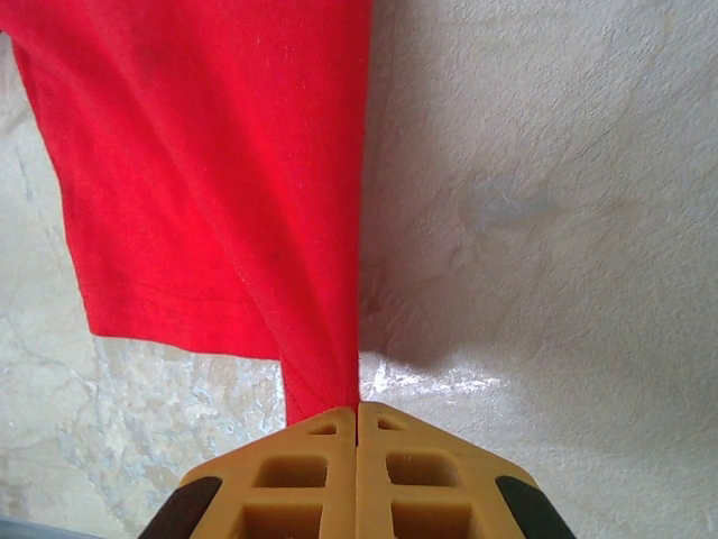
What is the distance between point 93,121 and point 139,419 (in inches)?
5.01

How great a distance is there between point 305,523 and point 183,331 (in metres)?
0.124

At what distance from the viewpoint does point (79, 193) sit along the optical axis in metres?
0.178

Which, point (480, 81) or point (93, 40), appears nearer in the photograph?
point (480, 81)

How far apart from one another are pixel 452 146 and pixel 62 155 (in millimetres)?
159

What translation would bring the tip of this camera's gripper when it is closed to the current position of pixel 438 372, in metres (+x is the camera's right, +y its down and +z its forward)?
(0.022, -0.004, 0.031)

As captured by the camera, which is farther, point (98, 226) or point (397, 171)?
point (98, 226)

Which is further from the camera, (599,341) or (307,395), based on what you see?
(307,395)

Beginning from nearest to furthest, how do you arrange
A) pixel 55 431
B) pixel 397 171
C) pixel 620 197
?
pixel 620 197, pixel 397 171, pixel 55 431

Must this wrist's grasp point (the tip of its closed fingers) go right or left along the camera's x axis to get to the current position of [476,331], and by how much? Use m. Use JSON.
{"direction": "right", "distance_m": 0.031}

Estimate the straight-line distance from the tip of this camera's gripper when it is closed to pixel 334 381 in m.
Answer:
0.038

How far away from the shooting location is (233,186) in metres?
0.136

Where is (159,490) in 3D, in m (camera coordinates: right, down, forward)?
(-0.090, 0.102, 0.201)

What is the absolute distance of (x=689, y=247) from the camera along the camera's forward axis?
3.61 inches

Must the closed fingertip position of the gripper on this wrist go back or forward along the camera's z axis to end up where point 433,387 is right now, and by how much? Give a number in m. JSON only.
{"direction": "forward", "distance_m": 0.032}

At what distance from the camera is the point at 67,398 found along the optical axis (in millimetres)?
223

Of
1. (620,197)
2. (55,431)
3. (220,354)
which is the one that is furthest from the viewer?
(55,431)

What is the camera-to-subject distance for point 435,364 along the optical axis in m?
0.124

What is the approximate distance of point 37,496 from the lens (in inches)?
10.28

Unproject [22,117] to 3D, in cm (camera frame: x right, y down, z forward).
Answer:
(-14.8, -6.6, 19.4)

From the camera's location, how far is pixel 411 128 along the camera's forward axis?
114 millimetres

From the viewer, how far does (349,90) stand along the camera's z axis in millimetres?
115

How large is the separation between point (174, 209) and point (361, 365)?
0.280 feet

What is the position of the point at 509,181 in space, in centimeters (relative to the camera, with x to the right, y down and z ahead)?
(3.7, -2.0, 10.6)

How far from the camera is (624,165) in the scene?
94mm

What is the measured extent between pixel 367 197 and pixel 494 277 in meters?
0.041

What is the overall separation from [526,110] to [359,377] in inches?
3.38
